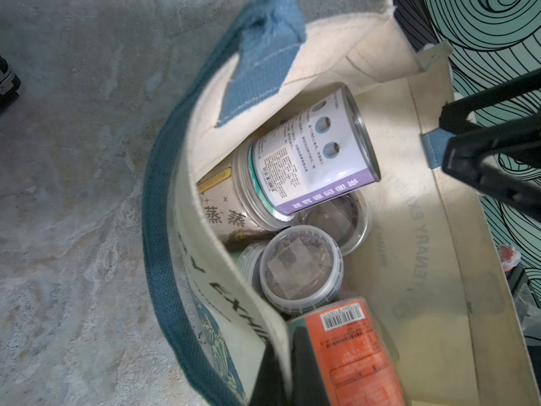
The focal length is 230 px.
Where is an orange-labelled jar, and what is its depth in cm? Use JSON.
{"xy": [349, 353], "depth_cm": 15.1}
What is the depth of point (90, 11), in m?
0.28
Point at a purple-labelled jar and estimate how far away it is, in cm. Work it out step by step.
Location: (313, 155)
Endpoints: (294, 116), (328, 199)
Apparent span = √((328 - 294)² + (199 - 116)²) = 90 px
Physical span ≈ 6.5 cm
Distance = focal length × physical span / apparent span = 230 × 6.5 / 90 = 16.6 cm
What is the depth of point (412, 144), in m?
0.24
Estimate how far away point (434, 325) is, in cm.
21.9
